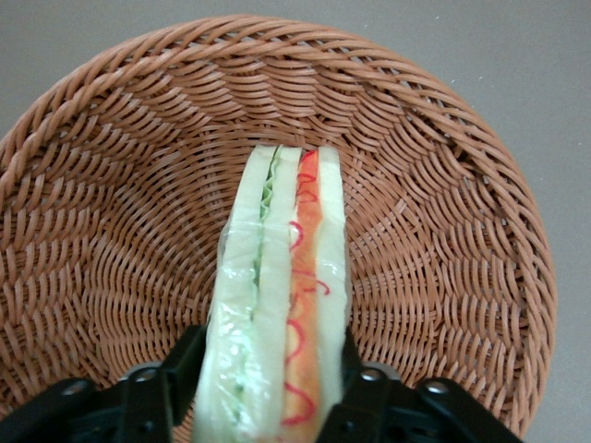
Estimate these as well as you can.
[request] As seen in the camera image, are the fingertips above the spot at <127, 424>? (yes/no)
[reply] Yes.
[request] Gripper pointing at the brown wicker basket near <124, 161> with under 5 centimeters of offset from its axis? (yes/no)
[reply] No.
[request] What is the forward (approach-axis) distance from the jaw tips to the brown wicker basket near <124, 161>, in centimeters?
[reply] 4.9 centimeters ahead.
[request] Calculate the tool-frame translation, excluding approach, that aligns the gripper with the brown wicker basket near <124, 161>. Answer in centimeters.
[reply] Shift 8.4 centimeters to the left and 8.1 centimeters up.
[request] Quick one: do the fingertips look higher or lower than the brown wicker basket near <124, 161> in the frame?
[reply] In the frame, the fingertips appear lower than the brown wicker basket near <124, 161>.
